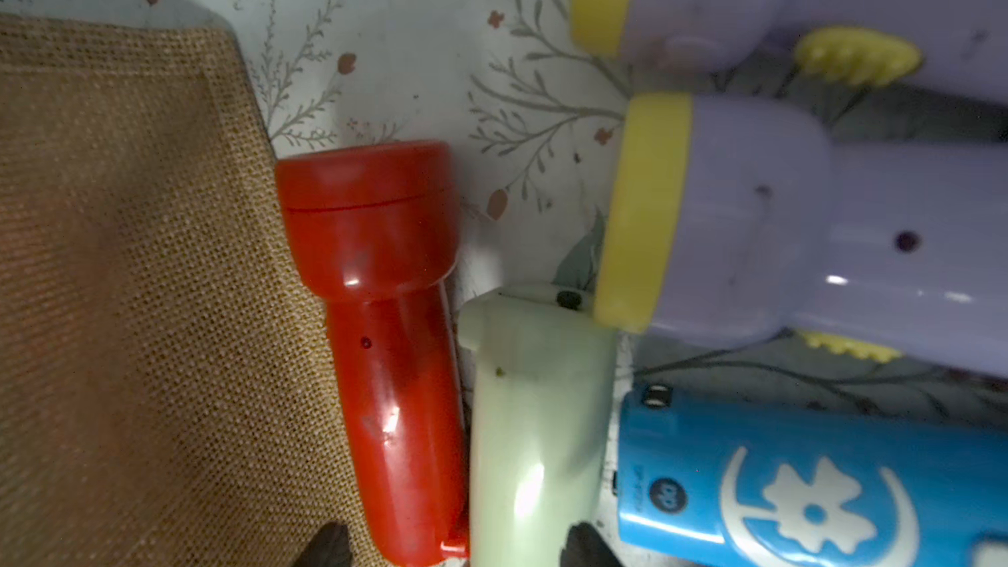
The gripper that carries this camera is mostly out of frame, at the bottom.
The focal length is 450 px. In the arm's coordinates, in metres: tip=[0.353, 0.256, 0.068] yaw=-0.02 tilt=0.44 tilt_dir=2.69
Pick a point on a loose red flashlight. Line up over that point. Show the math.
Loose red flashlight: at (381, 317)
Spot straight below the gripper: (499, 480)
Gap right in the image ≈ -0.031 m
Gap up in the image ≈ 0.038 m
Image right, in the arm's axes = (cos(yaw), sin(yaw)) = (cos(-0.02), sin(-0.02)) = (1.000, -0.020)
Image up, in the arm's axes = (-sin(yaw), cos(yaw)) = (0.020, 1.000)
Move = gap right · image right + gap up · image up = -0.031 · (1.000, -0.020) + 0.038 · (0.020, 1.000) = (-0.030, 0.039) m
Goal = tip + move = (0.353, 0.256) + (-0.030, 0.039) = (0.323, 0.295) m
Length of the move = √((-0.030)² + 0.039²) = 0.049 m
Lined up before moving (within 0.02 m)? 0.049 ≥ 0.02, so no
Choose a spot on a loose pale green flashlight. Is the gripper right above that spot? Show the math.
Loose pale green flashlight: at (534, 427)
Spot straight below the gripper: (499, 480)
Gap right in the image ≈ 0.009 m
Gap up in the image ≈ 0.016 m
Image right, in the arm's axes = (cos(yaw), sin(yaw)) = (cos(-0.02), sin(-0.02)) = (1.000, -0.020)
Image up, in the arm's axes = (-sin(yaw), cos(yaw)) = (0.020, 1.000)
Move = gap right · image right + gap up · image up = 0.009 · (1.000, -0.020) + 0.016 · (0.020, 1.000) = (0.009, 0.016) m
Goal = tip + move = (0.353, 0.256) + (0.009, 0.016) = (0.362, 0.272) m
Length of the move = √(0.009² + 0.016²) = 0.018 m
Lined up (within 0.02 m)? 0.018 < 0.02, so yes
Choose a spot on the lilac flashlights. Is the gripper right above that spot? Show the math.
Lilac flashlights: at (878, 233)
Spot straight below the gripper: (499, 480)
Gap right in the image ≈ 0.062 m
Gap up in the image ≈ 0.064 m
Image right, in the arm's axes = (cos(yaw), sin(yaw)) = (cos(-0.02), sin(-0.02)) = (1.000, -0.020)
Image up, in the arm's axes = (-sin(yaw), cos(yaw)) = (0.020, 1.000)
Move = gap right · image right + gap up · image up = 0.062 · (1.000, -0.020) + 0.064 · (0.020, 1.000) = (0.063, 0.063) m
Goal = tip + move = (0.353, 0.256) + (0.063, 0.063) = (0.416, 0.319) m
Length of the move = √(0.063² + 0.063²) = 0.089 m
Lined up (within 0.02 m)? 0.089 ≥ 0.02, so no
